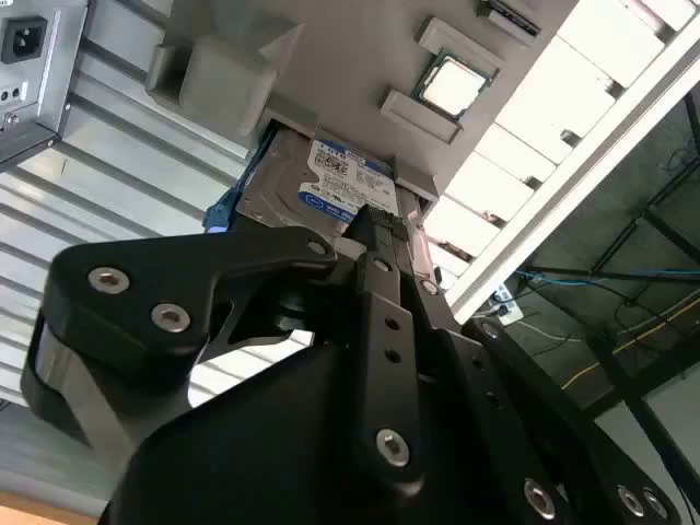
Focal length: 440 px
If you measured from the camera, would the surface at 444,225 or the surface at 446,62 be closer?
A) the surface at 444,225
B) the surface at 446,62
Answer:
B
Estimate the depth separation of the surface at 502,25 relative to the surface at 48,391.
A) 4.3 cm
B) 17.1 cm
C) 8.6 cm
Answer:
B
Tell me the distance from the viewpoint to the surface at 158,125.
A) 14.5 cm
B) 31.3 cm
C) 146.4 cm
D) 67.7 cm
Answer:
B
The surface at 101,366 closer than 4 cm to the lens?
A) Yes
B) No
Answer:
B
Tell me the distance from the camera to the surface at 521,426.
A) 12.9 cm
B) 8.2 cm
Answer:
B
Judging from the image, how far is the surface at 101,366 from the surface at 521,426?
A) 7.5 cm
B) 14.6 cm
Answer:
A
